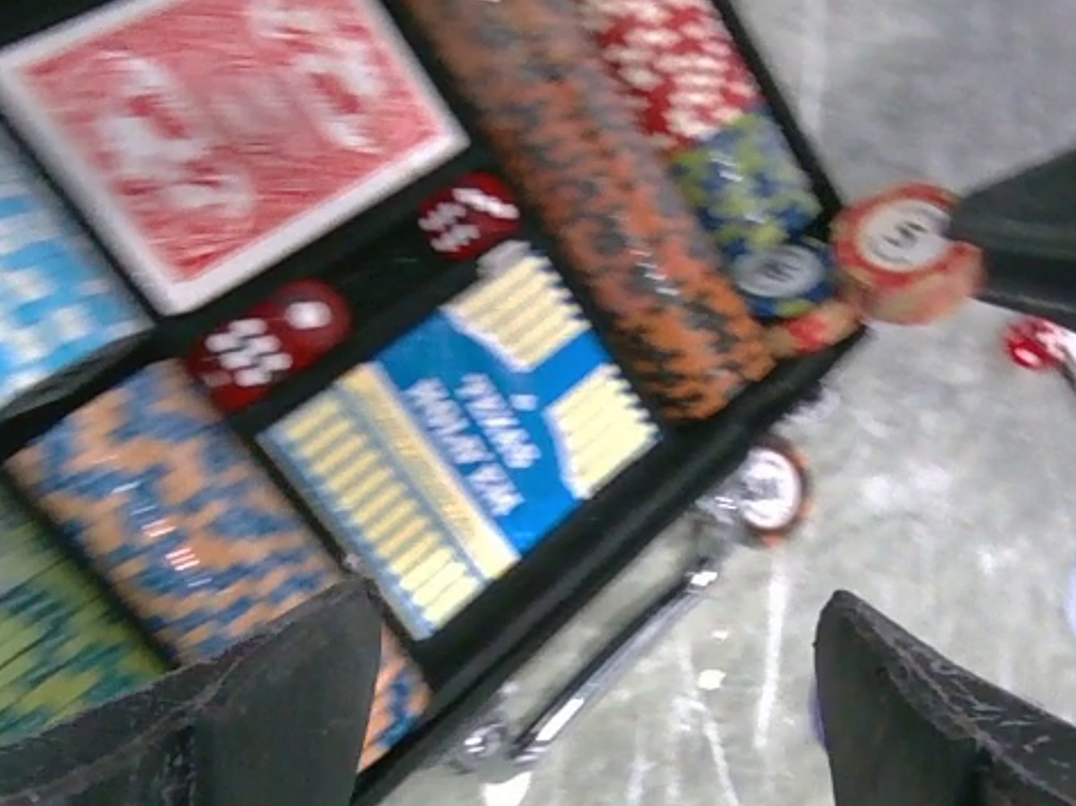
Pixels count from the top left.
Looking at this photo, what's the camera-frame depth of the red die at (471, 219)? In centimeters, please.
Around 26.8 cm.
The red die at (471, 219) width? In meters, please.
Just about 0.026 m.
